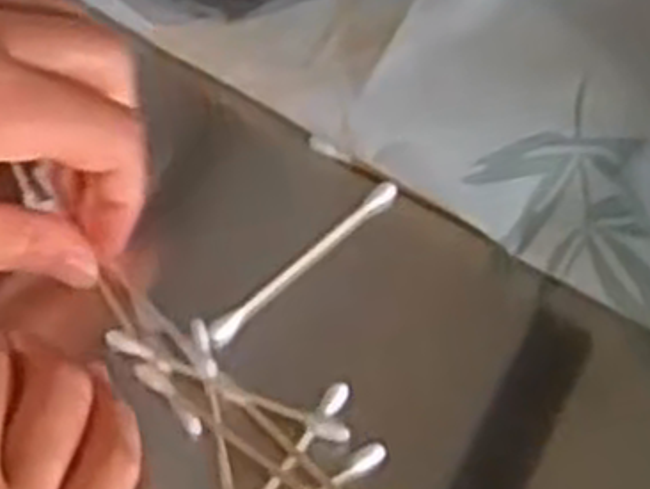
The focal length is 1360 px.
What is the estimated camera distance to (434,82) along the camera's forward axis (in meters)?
0.409

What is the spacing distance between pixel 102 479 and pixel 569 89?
18.4 cm

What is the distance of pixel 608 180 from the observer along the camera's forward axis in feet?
1.297

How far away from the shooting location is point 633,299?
1.265ft

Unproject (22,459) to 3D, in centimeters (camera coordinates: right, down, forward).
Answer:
(-7.0, 5.0, 31.8)

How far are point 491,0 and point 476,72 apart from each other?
0.026 metres

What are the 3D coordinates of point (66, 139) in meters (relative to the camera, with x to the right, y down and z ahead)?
(-0.065, -0.026, 0.339)

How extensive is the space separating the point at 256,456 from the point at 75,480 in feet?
0.202

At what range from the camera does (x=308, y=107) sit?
0.404 meters

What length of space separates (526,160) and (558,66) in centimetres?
3.9

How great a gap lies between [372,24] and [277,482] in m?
0.144

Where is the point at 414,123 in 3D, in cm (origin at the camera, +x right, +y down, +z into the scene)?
(2.6, -3.5, 39.9)

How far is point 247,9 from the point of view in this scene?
1.361 ft

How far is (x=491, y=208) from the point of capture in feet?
1.293

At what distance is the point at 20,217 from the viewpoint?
0.364 metres

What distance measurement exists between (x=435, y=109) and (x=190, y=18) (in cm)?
8.1

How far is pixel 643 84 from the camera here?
41.5cm

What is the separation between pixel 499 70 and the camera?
0.415 meters
